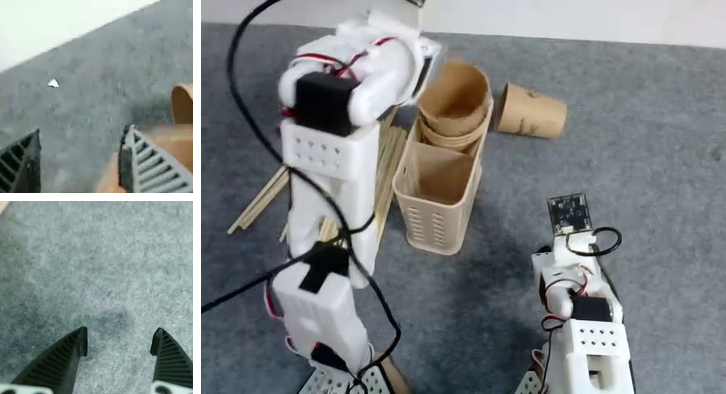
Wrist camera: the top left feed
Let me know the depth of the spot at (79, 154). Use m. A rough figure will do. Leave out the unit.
0.39

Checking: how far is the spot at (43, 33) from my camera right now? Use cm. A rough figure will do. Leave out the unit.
44

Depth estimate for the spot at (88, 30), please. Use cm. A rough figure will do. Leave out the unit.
46

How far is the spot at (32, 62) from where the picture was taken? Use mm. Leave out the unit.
459

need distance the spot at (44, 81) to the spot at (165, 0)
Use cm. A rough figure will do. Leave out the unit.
17

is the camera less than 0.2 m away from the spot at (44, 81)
no

